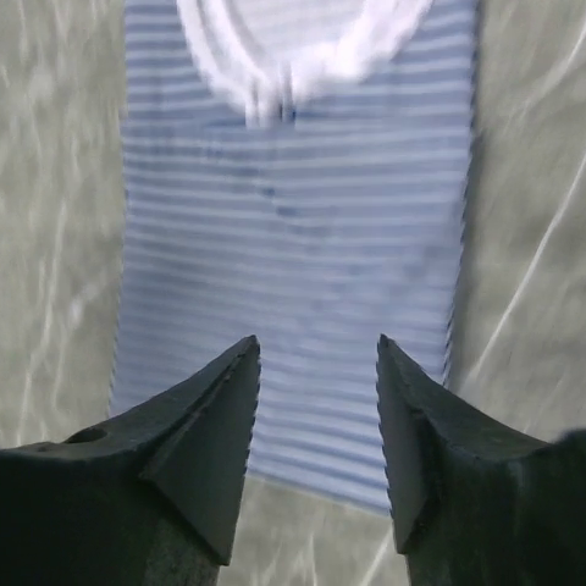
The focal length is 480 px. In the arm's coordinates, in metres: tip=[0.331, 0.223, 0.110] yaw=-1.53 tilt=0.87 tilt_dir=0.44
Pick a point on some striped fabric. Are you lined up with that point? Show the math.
Striped fabric: pixel (305, 232)
Spot straight below the gripper: (409, 310)
Offset right in the image ≈ -0.057 m
Offset up in the image ≈ 0.039 m
Image right, in the arm's axes = (cos(yaw), sin(yaw)) = (cos(-1.53), sin(-1.53)) = (0.041, -0.999)
Image up, in the arm's axes = (-sin(yaw), cos(yaw)) = (0.999, 0.041)
Move = offset right * image right + offset up * image up = -0.057 * (0.041, -0.999) + 0.039 * (0.999, 0.041) = (0.037, 0.059) m
Goal = tip + move = (0.331, 0.223) + (0.037, 0.059) = (0.368, 0.282) m
Length of the move = sqrt(0.037^2 + 0.059^2) = 0.070 m
Lined up (within 0.02 m)? 0.070 >= 0.02, so no
